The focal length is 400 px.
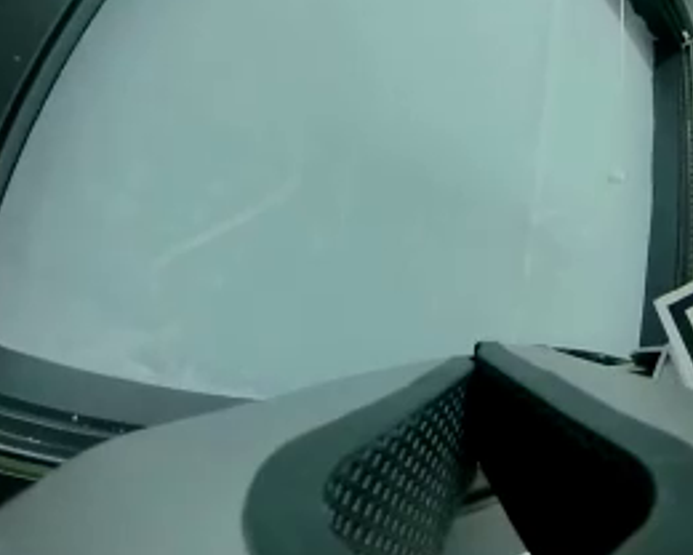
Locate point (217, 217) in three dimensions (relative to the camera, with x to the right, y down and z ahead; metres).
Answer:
(-0.073, -0.031, 0.233)

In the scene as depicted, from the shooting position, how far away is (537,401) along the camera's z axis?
0.084 meters

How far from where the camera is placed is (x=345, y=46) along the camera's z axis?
0.256 metres

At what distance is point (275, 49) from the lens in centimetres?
23.2

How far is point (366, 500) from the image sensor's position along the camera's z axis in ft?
0.261

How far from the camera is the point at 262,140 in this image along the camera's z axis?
239 millimetres

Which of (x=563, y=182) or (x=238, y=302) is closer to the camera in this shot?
(x=238, y=302)

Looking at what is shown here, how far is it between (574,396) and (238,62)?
23.9cm

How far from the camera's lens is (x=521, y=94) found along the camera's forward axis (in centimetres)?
36.5

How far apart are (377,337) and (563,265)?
27.0 centimetres

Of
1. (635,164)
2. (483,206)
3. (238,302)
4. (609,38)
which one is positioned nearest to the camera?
(238,302)

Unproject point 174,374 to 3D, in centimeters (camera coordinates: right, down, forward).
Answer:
(-9.4, 5.5, 23.0)

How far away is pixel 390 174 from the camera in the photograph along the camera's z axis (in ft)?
0.956

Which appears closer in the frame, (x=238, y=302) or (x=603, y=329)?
(x=238, y=302)

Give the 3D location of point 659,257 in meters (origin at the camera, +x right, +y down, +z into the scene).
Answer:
(0.544, -0.006, 0.578)

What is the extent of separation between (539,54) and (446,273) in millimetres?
292

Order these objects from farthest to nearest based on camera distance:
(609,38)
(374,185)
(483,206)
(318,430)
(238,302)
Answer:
(609,38), (483,206), (374,185), (238,302), (318,430)

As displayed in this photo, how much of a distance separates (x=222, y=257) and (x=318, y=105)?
0.370 feet

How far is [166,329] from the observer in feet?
0.742

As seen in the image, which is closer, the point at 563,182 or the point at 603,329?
the point at 563,182

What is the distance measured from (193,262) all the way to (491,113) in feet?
0.946

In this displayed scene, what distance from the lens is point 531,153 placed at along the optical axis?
0.382 meters

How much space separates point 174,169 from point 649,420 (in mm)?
230
